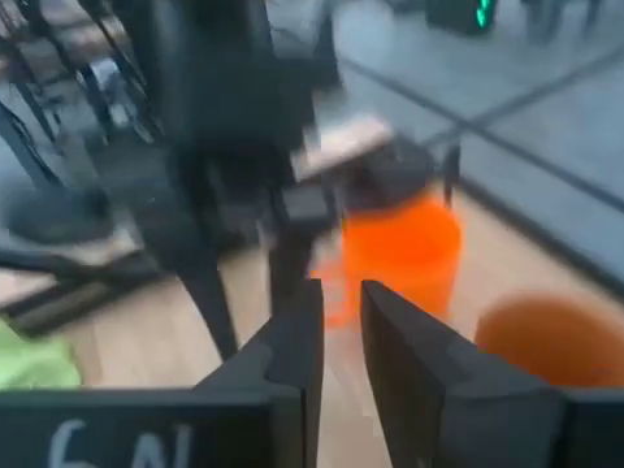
**So which is further, pixel (527, 267) or pixel (255, 26)?
A) pixel (255, 26)
B) pixel (527, 267)**
B) pixel (527, 267)

**Report the depth value at pixel (128, 252).
A) 29 cm
B) 58 cm**
B) 58 cm

**is the camera less than 290 cm away from pixel (507, 147)
A) No
B) Yes**
B) Yes

